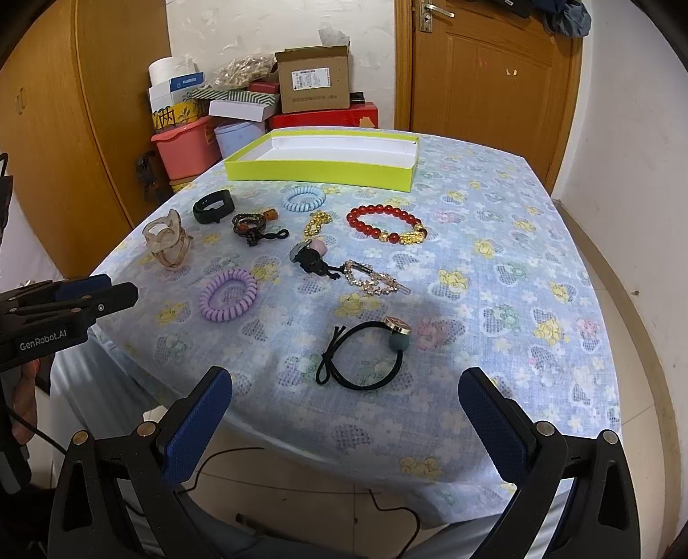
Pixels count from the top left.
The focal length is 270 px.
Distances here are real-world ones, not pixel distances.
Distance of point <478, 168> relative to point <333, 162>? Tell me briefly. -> Just about 9.9 inches.
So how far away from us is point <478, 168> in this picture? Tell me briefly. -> About 15.4 inches from the camera.
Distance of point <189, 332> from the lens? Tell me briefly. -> Estimated at 7.4 inches.
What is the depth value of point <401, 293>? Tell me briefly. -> 8.2 inches or so.
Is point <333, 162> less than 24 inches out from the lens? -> yes
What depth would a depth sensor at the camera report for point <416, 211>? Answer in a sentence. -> That's 11.4 inches.
